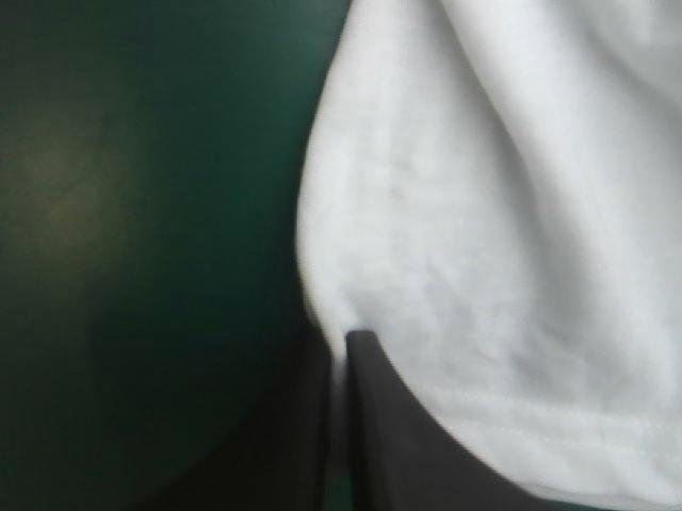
the camera and the spot at (x=448, y=479) more than 4 in apart? Reply YES or NO.
Answer: NO
Taking 7 in as the threshold, is the spot at (x=70, y=386) beyond it from the camera? Reply YES or NO.
Answer: NO
How far is the spot at (x=448, y=479) to the spot at (x=434, y=181) (inches)? Reply in plain English.
Answer: approx 2.7 in
